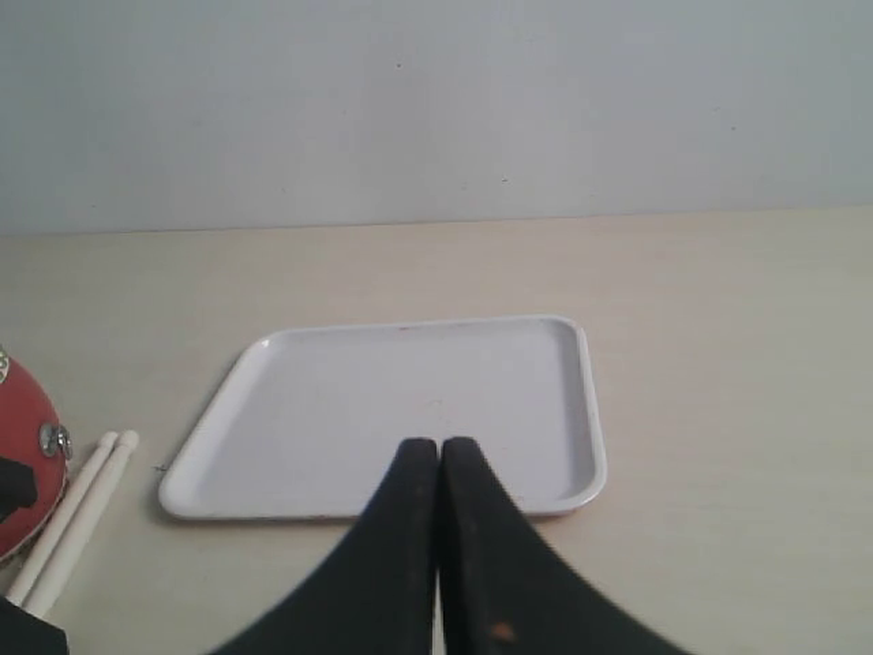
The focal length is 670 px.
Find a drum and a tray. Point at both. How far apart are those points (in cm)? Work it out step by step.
Drum: pixel (34, 442), depth ≈ 39.6 cm
Tray: pixel (295, 440), depth ≈ 43.7 cm
Gap in the image plane ≈ 14.3 cm
Depth gap = 43.7 − 39.6 = 4.1 cm
Distance = √(gap in the image plane² + depth gap²) = √(14.3² + 4.1²) = 14.9 cm
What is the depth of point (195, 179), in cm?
76.5
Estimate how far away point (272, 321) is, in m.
0.583
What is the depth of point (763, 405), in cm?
41.1
